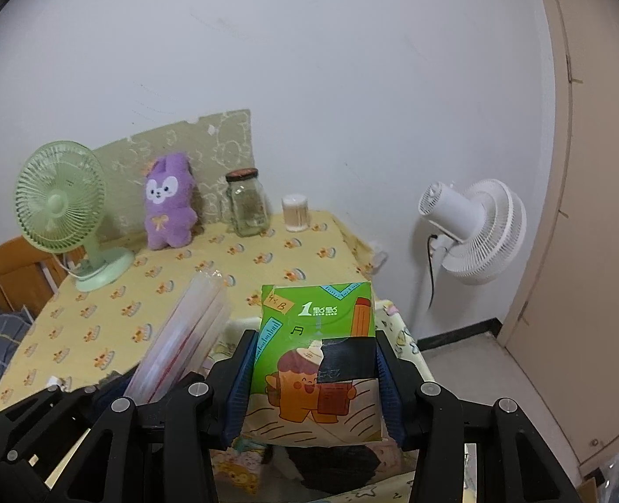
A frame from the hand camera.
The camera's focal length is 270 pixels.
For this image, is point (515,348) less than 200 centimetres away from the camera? yes
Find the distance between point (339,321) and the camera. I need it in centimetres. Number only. 10.6
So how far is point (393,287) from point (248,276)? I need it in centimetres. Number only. 57.5
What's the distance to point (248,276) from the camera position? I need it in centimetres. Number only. 44.9
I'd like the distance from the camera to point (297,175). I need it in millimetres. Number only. 656
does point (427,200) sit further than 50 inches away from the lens no
